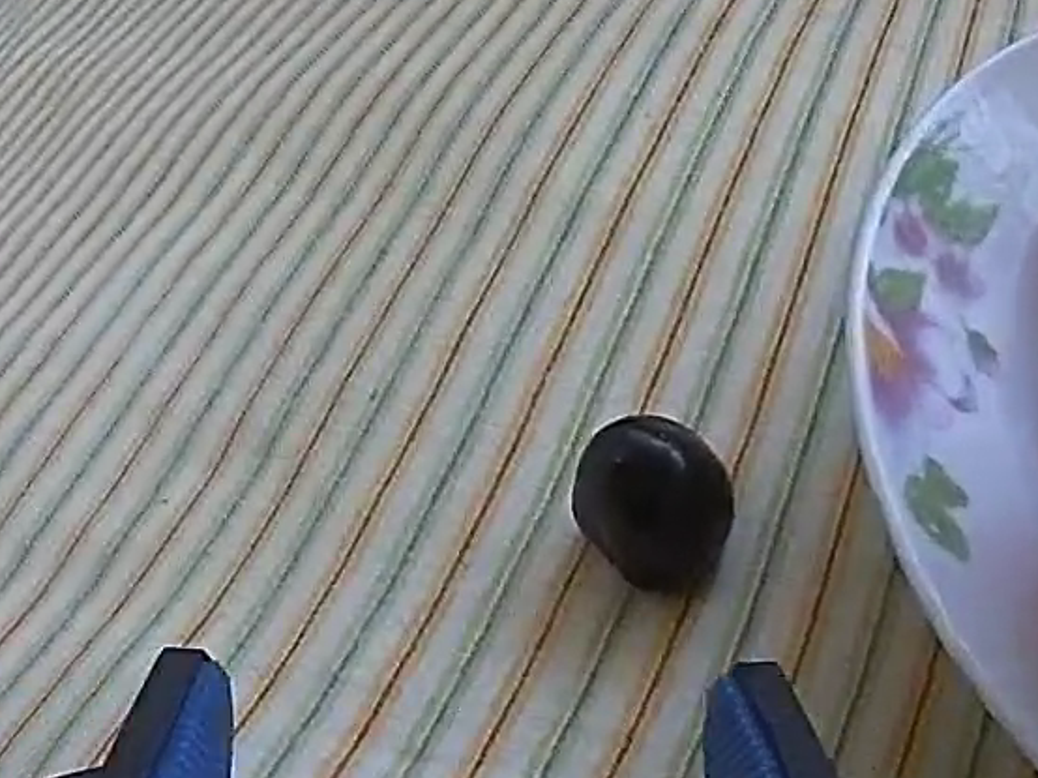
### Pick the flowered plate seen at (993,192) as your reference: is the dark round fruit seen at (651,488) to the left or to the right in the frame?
left

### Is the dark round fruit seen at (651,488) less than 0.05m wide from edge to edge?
Yes.

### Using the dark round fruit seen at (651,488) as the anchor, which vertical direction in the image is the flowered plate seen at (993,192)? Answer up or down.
up

